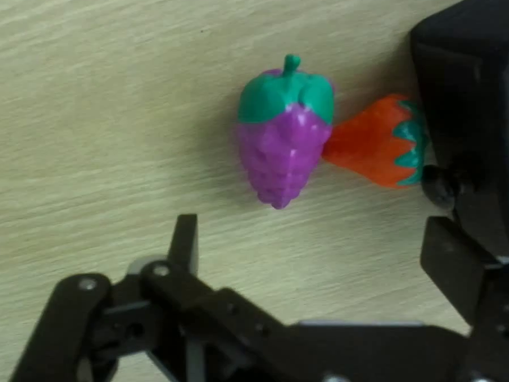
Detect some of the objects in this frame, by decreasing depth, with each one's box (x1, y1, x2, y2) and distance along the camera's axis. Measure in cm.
orange toy carrot: [322, 94, 427, 188]; 18.9 cm
purple toy grapes: [237, 103, 332, 209]; 18.2 cm

